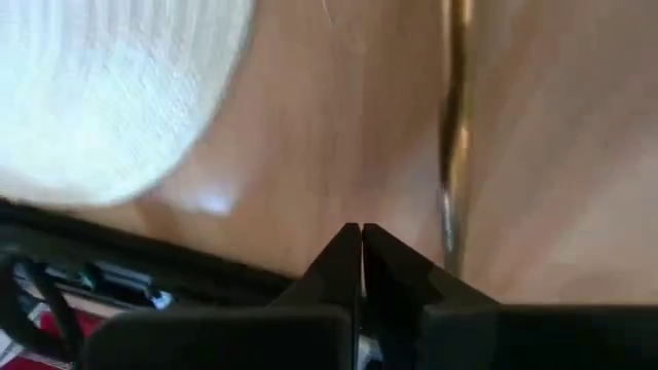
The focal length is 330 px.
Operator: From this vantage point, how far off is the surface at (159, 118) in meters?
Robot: 0.113 m
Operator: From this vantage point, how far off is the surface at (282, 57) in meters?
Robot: 0.087 m
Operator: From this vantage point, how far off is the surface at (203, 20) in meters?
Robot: 0.084 m
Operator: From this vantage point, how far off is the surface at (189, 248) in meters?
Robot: 0.171 m
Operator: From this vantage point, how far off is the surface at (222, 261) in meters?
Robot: 0.168 m
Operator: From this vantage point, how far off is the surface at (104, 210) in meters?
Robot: 0.167 m
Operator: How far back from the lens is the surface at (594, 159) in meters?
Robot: 0.082 m
